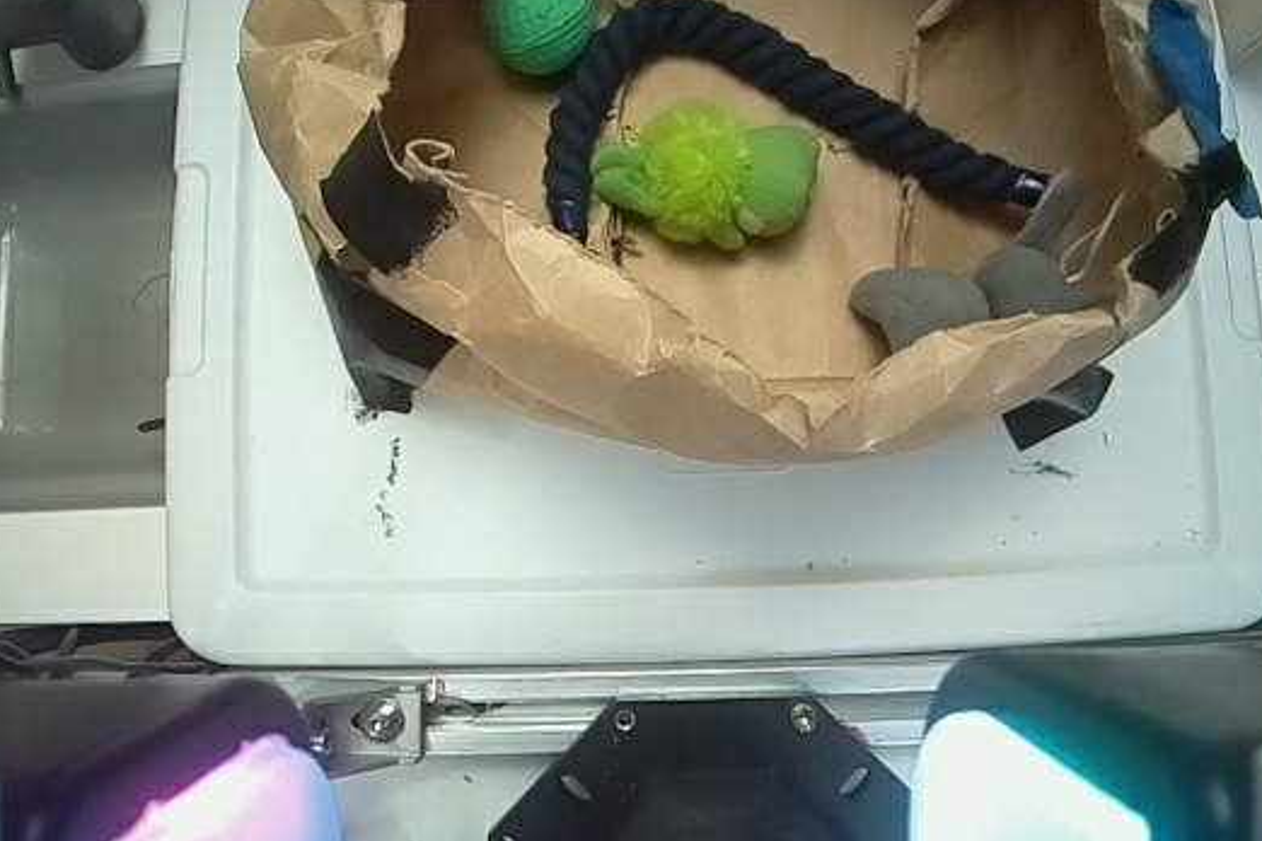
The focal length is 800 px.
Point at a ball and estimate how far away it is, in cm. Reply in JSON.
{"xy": [542, 10], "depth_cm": 26.4}
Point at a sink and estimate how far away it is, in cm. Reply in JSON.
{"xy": [10, 312], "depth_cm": 37.0}
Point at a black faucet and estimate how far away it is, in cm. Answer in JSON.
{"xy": [10, 1], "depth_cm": 29.0}
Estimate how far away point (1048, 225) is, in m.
0.249
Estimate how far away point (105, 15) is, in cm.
30.7
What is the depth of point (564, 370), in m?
0.183
